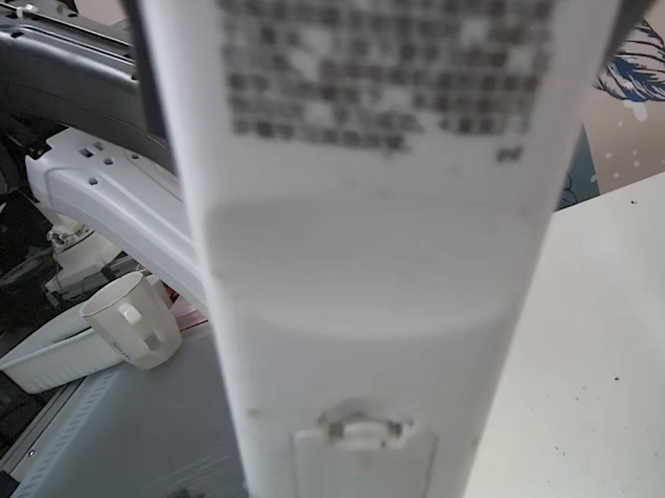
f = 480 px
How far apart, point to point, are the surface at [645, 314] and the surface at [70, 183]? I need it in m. Around 0.437 m.
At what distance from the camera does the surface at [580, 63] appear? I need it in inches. Around 1.8 in.
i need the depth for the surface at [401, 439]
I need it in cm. Around 8.1 cm.
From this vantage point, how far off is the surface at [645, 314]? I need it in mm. Around 374 mm.
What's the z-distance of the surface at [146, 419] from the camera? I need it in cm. Around 65.1 cm.
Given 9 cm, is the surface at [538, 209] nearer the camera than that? Yes.
